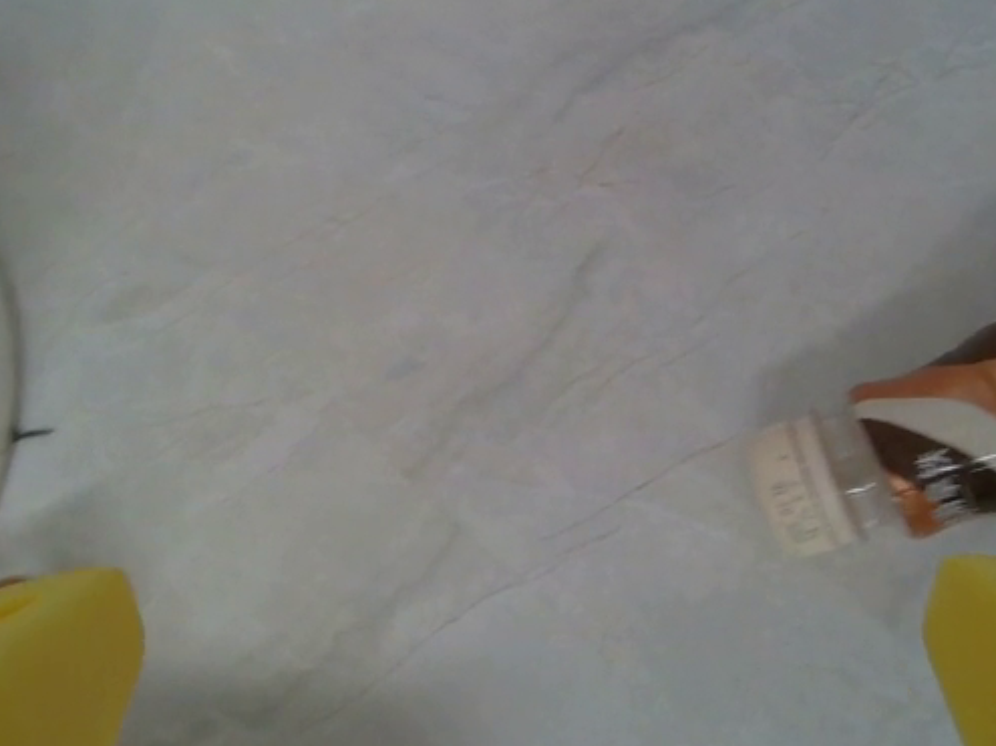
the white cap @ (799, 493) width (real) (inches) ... 0.7
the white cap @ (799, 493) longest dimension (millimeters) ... 31
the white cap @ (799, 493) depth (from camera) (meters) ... 0.186
